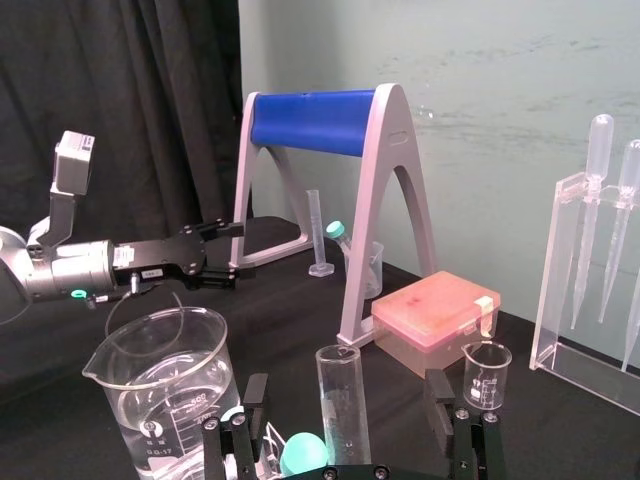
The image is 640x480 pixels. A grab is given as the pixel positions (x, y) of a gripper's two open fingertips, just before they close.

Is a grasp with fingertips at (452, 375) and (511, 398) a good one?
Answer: Yes

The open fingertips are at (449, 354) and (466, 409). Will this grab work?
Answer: No

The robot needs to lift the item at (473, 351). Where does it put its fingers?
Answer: [[449, 372], [521, 386]]

